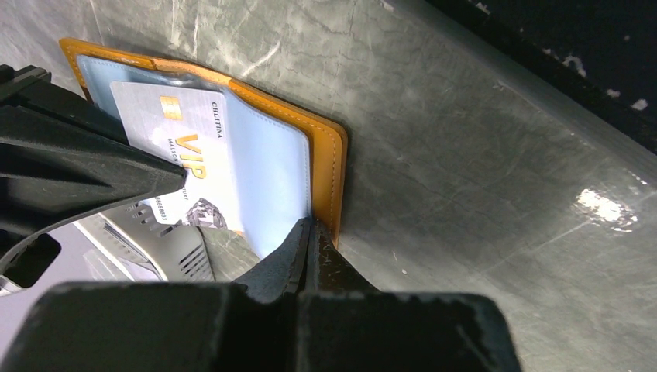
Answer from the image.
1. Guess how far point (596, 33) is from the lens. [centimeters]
The depth is 6 centimeters.
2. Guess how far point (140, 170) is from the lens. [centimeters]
The depth is 16 centimeters.
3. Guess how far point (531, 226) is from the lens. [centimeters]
The depth is 9 centimeters.
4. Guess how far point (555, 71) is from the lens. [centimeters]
The depth is 7 centimeters.
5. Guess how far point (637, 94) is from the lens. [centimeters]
The depth is 6 centimeters.
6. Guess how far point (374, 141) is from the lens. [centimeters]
The depth is 11 centimeters.
